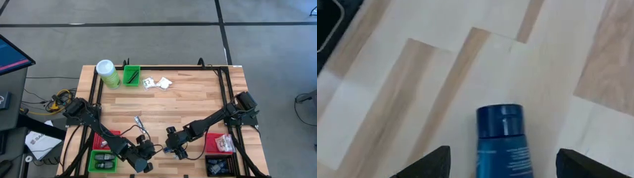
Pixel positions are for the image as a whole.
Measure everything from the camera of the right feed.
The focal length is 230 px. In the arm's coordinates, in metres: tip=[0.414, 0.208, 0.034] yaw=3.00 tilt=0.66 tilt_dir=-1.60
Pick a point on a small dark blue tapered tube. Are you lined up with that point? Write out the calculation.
Small dark blue tapered tube: pixel (504, 165)
Going straight down, the gripper lands at: (503, 159)
Error right in the picture ≈ 0.000 m
Error up in the picture ≈ -0.003 m
Picture right, in the arm's axes = (cos(yaw), sin(yaw)) = (cos(3.00), sin(3.00)) = (-0.990, 0.141)
Picture up, in the arm's axes = (-sin(yaw), cos(yaw)) = (-0.141, -0.990)
Move = error right * picture right + error up * picture up = 0.000 * (-0.990, 0.141) + (-0.003) * (-0.141, -0.990) = (0.000, 0.003) m
New position = tip + move = (0.414, 0.208) + (0.000, 0.003) = (0.414, 0.211) m
Length of the move = sqrt(0.000^2 + 0.003^2) = 0.003 m
Lined up (within 0.02 m)? 0.003 < 0.02, so yes
